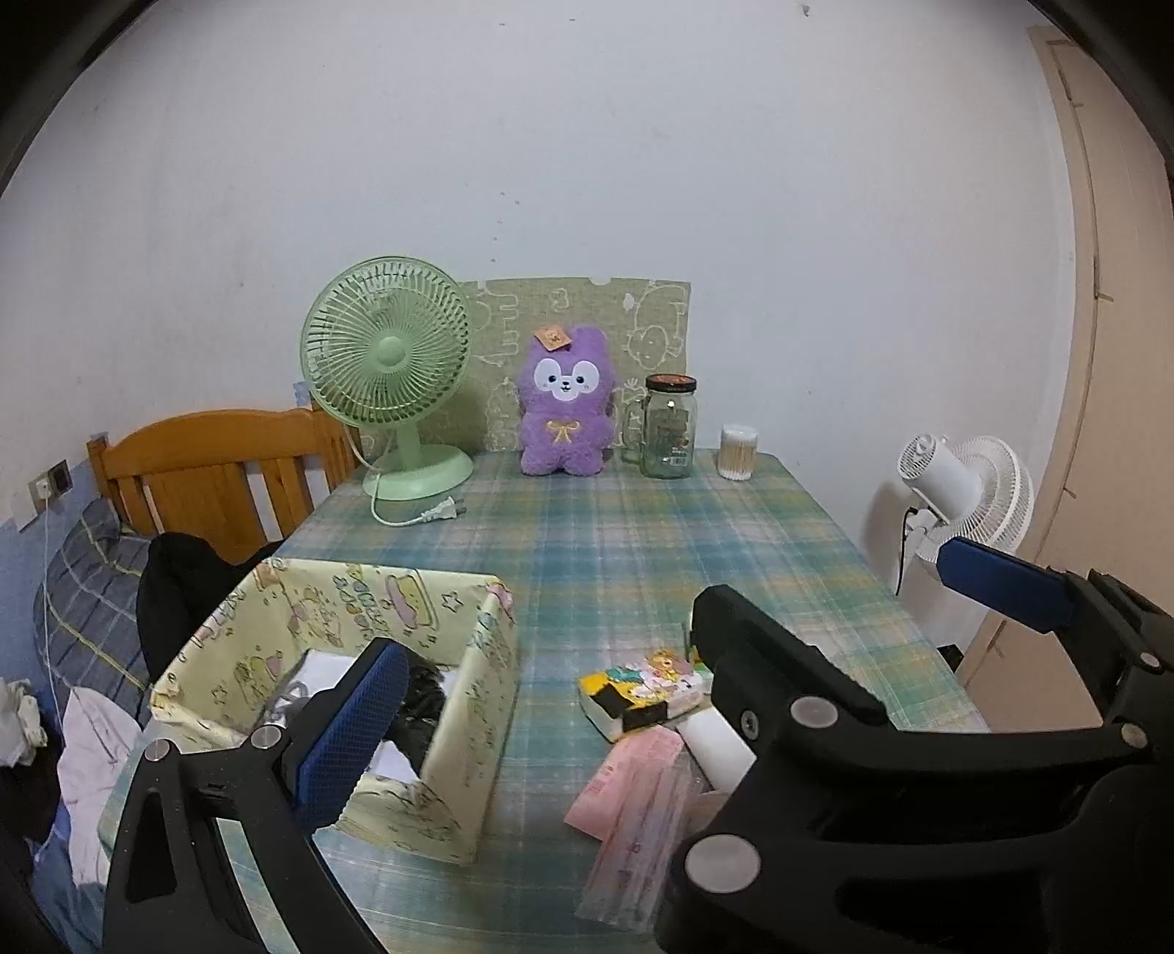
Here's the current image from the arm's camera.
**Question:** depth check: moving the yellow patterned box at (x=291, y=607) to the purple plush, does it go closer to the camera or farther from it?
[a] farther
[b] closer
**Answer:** a

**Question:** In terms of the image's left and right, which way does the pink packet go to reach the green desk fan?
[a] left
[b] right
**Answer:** a

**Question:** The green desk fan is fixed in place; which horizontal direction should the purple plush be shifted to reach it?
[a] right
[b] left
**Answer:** b

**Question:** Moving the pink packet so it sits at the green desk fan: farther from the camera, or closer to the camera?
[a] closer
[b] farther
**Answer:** b

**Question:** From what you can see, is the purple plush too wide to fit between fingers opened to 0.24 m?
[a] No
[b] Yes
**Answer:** a

